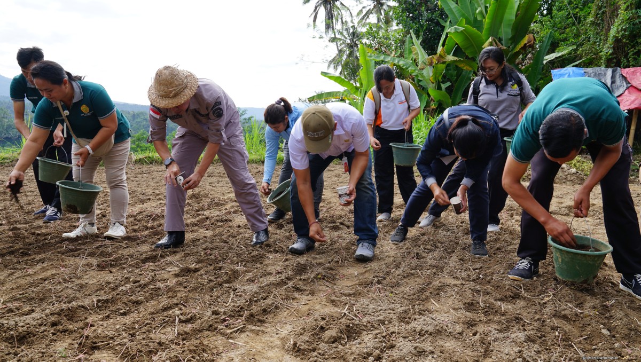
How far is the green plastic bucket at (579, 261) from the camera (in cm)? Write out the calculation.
Edge pixels: (551, 249), (612, 249)
Real span ≈ 34.4 cm
Span in the image = 612 - 551 = 61 px
Focal length ≈ 440 px
Depth = focal length × real span / span in the image = 440 × 34.4 / 61 = 248.1 cm
